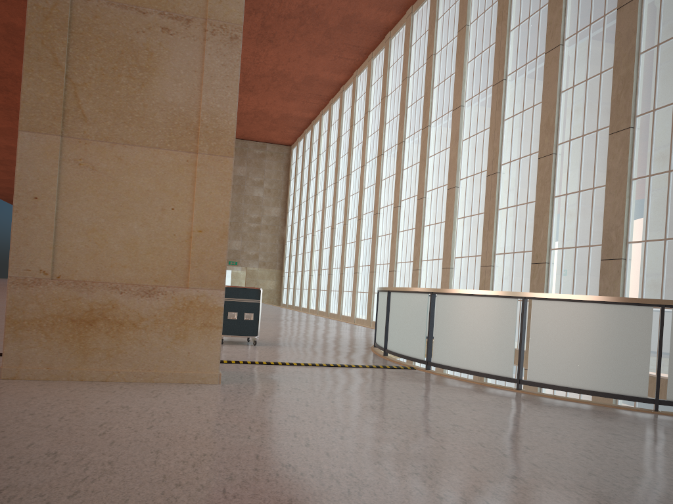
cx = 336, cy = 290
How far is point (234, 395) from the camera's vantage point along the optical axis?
26.7 ft

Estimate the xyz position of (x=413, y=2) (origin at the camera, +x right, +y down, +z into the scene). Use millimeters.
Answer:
(4089, -15392, 31061)

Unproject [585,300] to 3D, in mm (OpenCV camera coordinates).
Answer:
(4138, 169, 9649)

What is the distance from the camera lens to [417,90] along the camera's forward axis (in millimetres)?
30208

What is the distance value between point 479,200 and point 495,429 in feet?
56.9

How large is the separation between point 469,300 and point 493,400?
269cm

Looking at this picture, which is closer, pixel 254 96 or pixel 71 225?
pixel 71 225

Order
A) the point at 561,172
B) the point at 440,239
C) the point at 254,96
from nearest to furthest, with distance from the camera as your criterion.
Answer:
the point at 561,172
the point at 440,239
the point at 254,96

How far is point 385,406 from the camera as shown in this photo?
8.07m

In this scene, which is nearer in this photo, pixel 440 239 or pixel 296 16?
pixel 440 239

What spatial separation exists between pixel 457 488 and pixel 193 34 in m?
7.59

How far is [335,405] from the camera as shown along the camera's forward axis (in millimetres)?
7876

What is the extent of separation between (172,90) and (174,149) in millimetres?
901

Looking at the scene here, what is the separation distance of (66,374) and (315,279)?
41.1 metres

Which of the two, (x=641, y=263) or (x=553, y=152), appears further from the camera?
(x=553, y=152)

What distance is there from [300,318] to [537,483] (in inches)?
1077

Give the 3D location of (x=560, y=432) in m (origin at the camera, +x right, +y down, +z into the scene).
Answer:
(2.76, 1.75, 7.17)

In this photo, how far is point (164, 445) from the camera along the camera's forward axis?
5.43m

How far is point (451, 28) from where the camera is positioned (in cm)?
2681

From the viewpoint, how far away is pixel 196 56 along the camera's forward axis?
889 centimetres

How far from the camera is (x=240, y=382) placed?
9242 millimetres

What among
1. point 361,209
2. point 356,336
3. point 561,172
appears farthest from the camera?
point 361,209

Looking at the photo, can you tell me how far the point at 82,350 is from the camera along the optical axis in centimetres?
847
